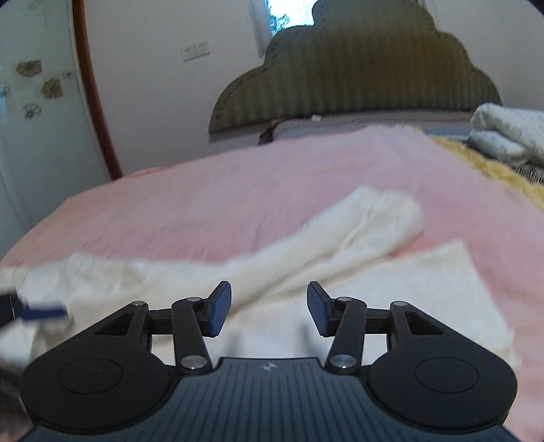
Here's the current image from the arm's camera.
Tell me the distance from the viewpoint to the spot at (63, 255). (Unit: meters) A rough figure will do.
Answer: 0.4
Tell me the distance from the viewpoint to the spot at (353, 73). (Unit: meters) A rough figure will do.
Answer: 1.2
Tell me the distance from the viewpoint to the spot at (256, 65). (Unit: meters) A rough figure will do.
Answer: 1.2
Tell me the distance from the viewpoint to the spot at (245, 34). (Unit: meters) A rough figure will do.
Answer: 1.2
